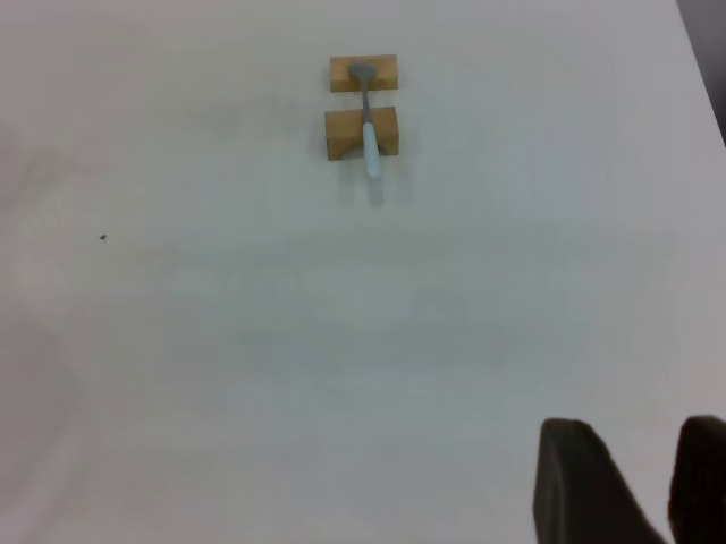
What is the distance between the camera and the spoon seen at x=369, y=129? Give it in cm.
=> 55.1 cm
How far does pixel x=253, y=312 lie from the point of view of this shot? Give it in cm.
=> 51.0 cm
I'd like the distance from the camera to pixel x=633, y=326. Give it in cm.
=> 50.1 cm
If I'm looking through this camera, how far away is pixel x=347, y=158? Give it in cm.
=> 57.9 cm
